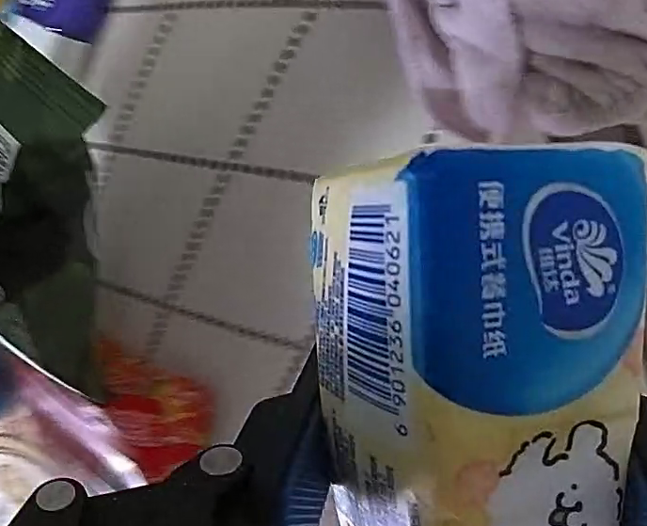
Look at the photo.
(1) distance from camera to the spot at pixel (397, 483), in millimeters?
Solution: 83mm
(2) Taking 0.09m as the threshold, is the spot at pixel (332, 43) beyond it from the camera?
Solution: Yes
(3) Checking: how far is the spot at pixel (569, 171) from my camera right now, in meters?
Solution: 0.069m
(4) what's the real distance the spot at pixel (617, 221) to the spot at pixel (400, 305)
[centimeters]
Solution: 3.1cm
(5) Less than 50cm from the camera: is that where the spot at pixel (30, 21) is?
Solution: Yes
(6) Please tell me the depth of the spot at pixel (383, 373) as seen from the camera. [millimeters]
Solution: 81mm
